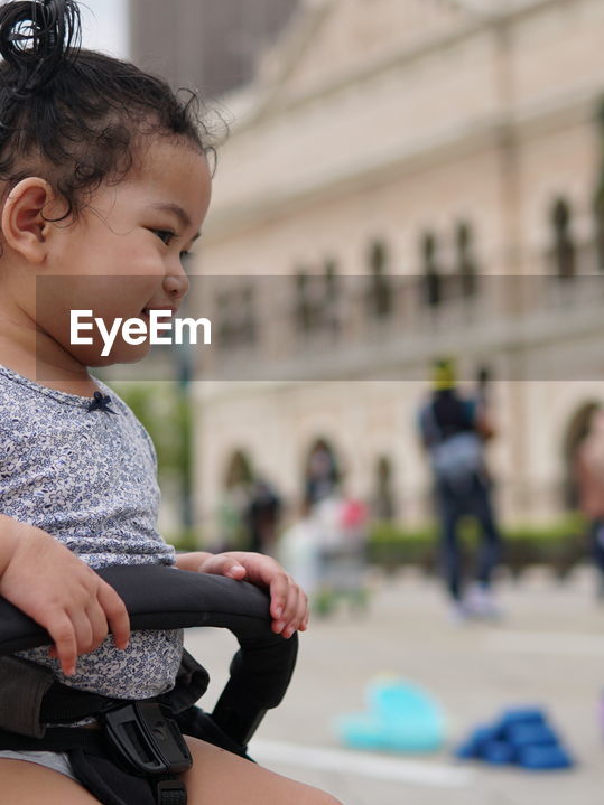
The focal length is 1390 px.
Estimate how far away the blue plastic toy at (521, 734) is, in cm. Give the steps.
Opposite edges: (455, 754), (570, 754)
True size ≈ 37.1 cm
Size in the image = 570 − 455 = 115 px
Depth = focal length × true size ÷ size in the image = 1390 × 37.1 ÷ 115 = 448.4 cm
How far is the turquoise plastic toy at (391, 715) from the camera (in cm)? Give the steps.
Opposite edges: (335, 727), (447, 727)
True size ≈ 38.2 cm
Size in the image = 447 − 335 = 112 px
Depth = focal length × true size ÷ size in the image = 1390 × 38.2 ÷ 112 = 474.1 cm
